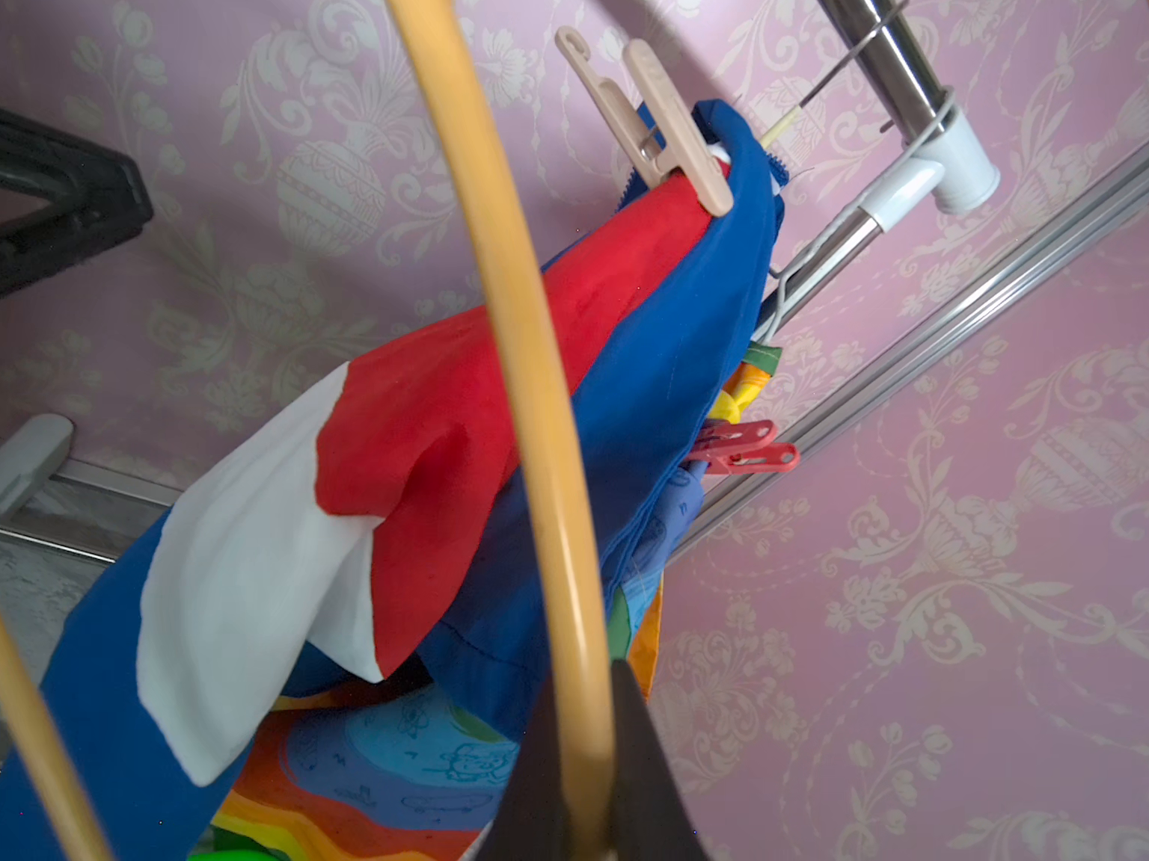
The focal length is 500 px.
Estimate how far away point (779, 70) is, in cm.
42.2
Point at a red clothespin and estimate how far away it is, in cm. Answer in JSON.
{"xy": [733, 448], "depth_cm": 21.3}
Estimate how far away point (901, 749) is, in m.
0.502
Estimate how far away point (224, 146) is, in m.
0.393
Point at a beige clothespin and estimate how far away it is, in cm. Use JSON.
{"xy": [683, 155], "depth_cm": 16.5}
